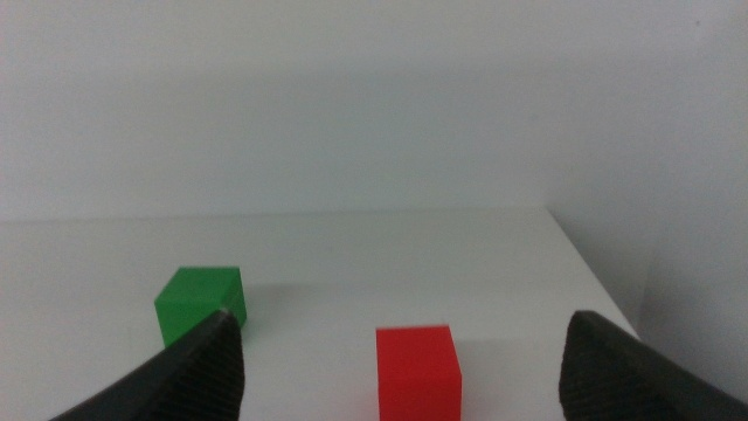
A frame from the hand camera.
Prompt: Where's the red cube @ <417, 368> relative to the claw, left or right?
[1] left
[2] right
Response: 2

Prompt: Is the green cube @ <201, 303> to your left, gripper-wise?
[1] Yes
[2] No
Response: 1

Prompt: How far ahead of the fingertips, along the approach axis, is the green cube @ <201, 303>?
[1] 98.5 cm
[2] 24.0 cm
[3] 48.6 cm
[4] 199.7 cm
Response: 2

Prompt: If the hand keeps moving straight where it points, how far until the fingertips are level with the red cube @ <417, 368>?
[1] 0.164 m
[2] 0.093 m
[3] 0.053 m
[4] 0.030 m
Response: 1

